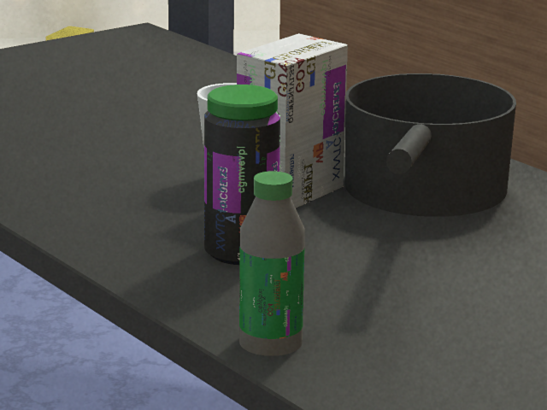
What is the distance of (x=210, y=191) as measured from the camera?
1.39 meters

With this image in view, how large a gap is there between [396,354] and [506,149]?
0.37 meters

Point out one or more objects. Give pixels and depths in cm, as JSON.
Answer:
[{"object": "box", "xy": [304, 108], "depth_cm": 151.2}, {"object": "jar", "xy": [236, 161], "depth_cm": 136.9}]

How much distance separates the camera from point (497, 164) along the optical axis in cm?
153.6

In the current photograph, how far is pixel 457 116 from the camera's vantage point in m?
1.65

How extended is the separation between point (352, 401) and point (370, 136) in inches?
16.13

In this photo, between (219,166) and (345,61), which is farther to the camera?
(345,61)

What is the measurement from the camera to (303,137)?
1.52m

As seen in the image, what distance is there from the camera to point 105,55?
203.6cm

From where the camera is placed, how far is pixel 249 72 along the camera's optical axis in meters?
1.50

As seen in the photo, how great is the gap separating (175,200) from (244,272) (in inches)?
13.35

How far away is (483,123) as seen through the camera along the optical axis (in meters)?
1.50

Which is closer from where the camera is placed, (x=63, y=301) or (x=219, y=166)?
(x=219, y=166)

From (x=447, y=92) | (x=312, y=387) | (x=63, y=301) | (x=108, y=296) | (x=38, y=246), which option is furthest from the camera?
(x=63, y=301)

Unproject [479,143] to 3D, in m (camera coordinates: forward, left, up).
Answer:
(1.509, -0.198, 0.060)

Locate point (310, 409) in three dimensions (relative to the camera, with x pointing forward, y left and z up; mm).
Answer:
(1165, -28, -152)

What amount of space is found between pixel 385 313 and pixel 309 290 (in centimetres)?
7.6

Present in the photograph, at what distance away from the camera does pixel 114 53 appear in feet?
6.71
